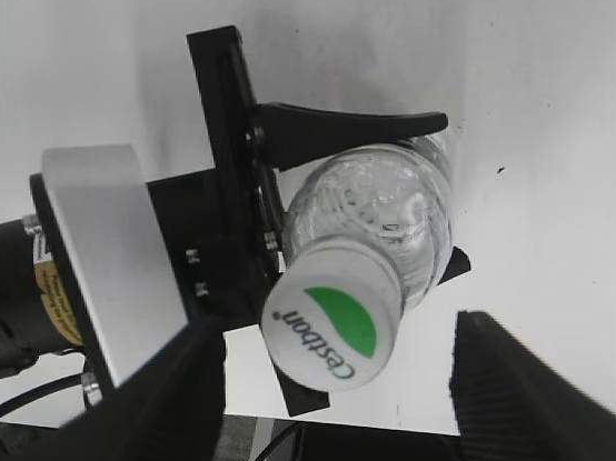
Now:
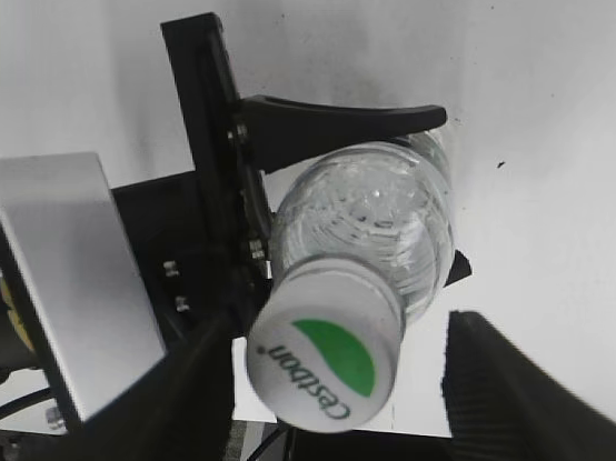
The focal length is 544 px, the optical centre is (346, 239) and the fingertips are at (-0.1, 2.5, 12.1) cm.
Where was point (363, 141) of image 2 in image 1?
[369, 143]
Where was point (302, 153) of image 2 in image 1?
[314, 154]
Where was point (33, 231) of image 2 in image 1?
[79, 212]
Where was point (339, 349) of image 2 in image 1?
[345, 315]
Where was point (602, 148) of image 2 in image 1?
[597, 152]
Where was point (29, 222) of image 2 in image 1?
[75, 204]
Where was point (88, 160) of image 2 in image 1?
[125, 152]
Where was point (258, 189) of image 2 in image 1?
[272, 186]
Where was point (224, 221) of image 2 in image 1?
[240, 215]
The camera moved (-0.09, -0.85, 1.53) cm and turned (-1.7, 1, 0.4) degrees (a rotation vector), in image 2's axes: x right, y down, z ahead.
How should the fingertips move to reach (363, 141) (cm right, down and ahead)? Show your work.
Match in image 1: (369, 143)
Lens distortion: small
With the camera's turn undone = (369, 143) rotated by (1.7, -1, -0.4) degrees = (359, 126)
Disparity in y = 126 - 141 = -15 px
Pixels from centre = 126 - 239 = -113 px
Depth = (focal length · move down - pixels from centre · move ahead) / disparity = (544 · (-0.85) - (-113) · 1.53) / (-15) = (-462.4 - (-172.89)) / (-15) = -289.51 / (-15) = 19.3 cm
Right of the camera = (x - centre x) · depth / focal length = (363 - 346) · 19.3 / 544 = 0.6 cm
Down from the camera = (y - centre y) · depth / focal length = (141 - 239) · 19.3 / 544 = -3.5 cm
From the fingertips = (right, down, depth) - fingertips = (0.6, -3.5, 19.3) - (-0.1, 2.5, 12.1) = (0.7, -6.0, 7.2) cm
Between the fingers? no
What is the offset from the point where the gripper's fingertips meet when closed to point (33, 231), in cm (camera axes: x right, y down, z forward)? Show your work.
Match in image 1: (79, 212)
Lens distortion: small
With the camera's turn undone = (79, 212) rotated by (1.7, -1, -0.4) degrees = (66, 197)
Disparity in y = 197 - 231 = -34 px
Pixels from centre = 197 - 239 = -42 px
Depth = (focal length · move down - pixels from centre · move ahead) / disparity = (544 · (-0.85) - (-42) · 1.53) / (-34) = (-462.4 - (-64.26)) / (-34) = -398.14 / (-34) = 11.7 cm
Right of the camera = (x - centre x) · depth / focal length = (33 - 346) · 11.7 / 544 = -6.7 cm
Down from the camera = (y - centre y) · depth / focal length = (231 - 239) · 11.7 / 544 = -0.2 cm
From the fingertips = (right, down, depth) - fingertips = (-6.7, -0.2, 11.7) - (-0.1, 2.5, 12.1) = (-6.6, -2.7, -0.4) cm
Between the fingers? no
